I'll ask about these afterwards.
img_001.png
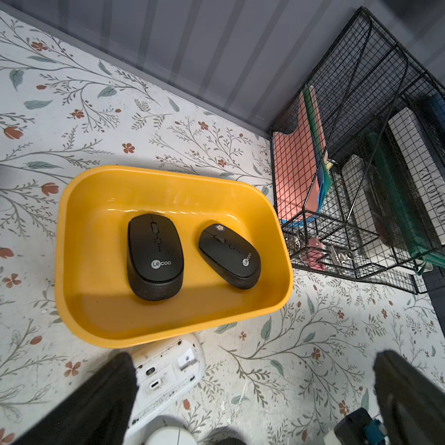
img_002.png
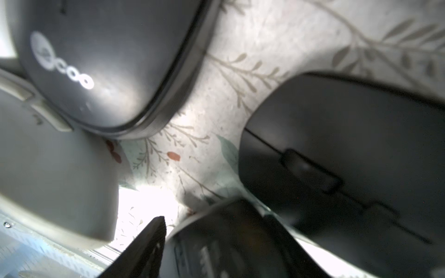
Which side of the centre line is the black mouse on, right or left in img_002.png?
right
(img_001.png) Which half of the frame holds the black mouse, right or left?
left
